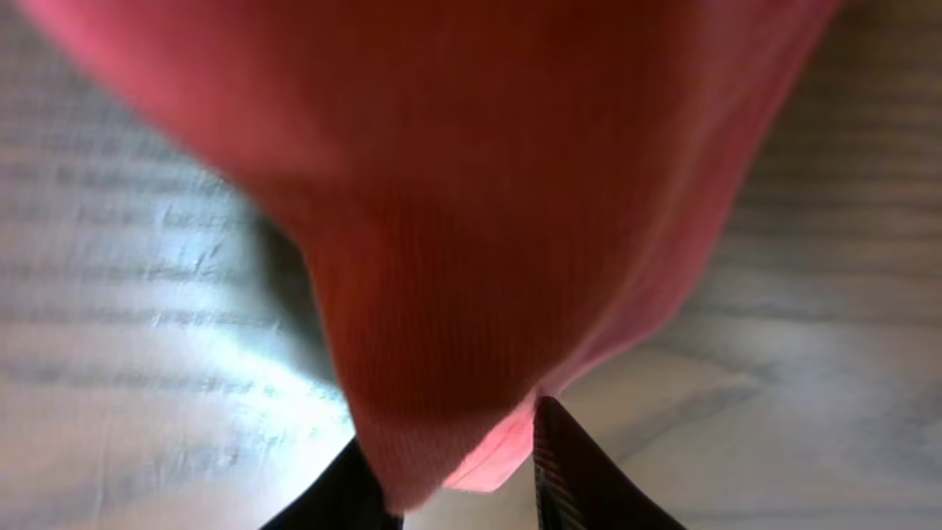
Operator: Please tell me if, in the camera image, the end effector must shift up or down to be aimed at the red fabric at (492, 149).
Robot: up
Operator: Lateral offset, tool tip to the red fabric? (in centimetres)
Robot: 0.4 right
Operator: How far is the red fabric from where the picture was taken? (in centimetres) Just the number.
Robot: 7.4
